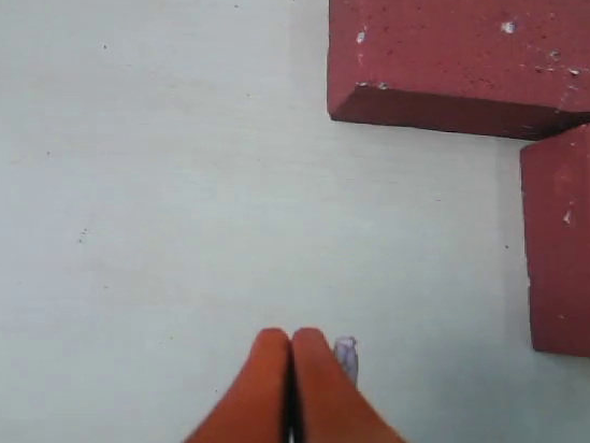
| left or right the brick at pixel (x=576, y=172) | right |
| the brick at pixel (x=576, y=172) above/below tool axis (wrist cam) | up 2 mm |
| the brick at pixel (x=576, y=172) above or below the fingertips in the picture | above |
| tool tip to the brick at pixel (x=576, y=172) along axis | 170 mm |
